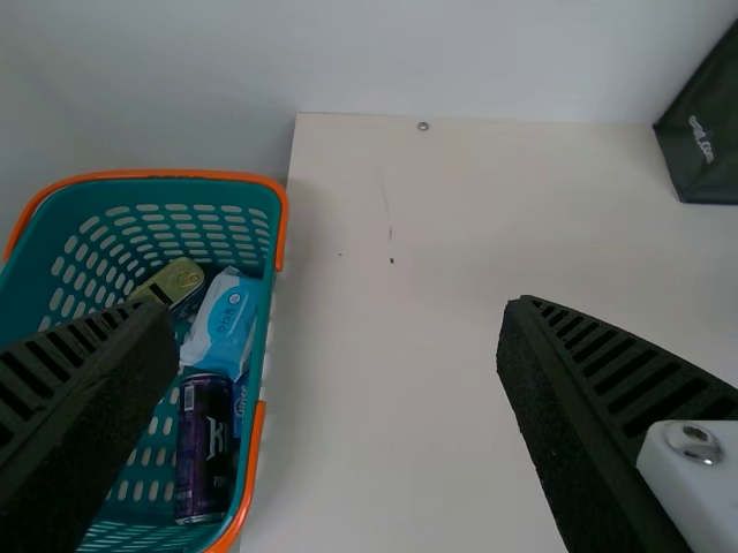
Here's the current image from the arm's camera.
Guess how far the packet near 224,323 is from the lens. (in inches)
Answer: Somewhere near 21.9 inches.
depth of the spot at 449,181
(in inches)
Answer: The spot at 449,181 sits about 21.8 inches away.
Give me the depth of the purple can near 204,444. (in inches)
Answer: Looks like 19.1 inches.
